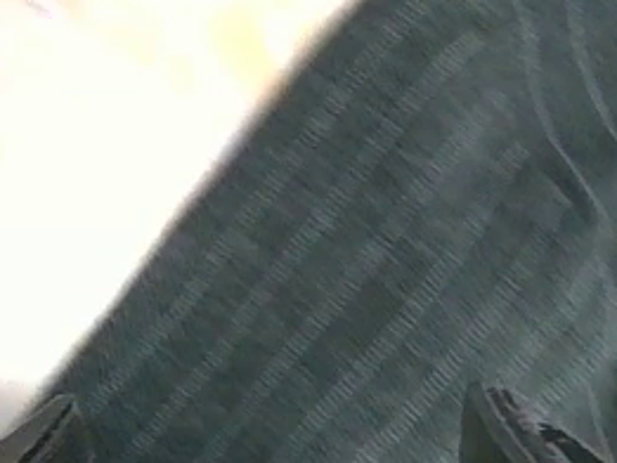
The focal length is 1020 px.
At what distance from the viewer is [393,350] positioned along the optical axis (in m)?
0.21

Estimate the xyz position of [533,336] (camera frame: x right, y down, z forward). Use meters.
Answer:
(0.048, 0.023, 0.219)

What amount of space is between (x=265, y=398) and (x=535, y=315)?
0.06 m

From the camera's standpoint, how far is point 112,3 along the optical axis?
184mm

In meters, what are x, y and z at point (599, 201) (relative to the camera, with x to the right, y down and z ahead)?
(0.061, -0.006, 0.218)

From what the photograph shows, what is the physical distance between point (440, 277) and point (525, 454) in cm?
10.2

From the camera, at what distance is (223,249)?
0.661 feet

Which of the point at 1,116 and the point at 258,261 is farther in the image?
the point at 258,261

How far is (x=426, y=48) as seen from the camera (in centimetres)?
20.4

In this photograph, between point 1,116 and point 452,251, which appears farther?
point 452,251

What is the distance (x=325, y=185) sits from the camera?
0.20 metres

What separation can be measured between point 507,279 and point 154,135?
8.0 centimetres

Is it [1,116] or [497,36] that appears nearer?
[1,116]

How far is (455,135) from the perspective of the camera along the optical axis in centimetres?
20.9

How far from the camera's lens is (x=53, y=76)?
0.603 feet

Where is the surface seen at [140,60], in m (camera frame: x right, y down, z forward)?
(-0.031, -0.031, 0.188)

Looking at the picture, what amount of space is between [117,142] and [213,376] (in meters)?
0.05

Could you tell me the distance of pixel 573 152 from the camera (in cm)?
21.5

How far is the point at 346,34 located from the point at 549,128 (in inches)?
1.88

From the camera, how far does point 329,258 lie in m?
0.21

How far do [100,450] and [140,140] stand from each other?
2.46 inches
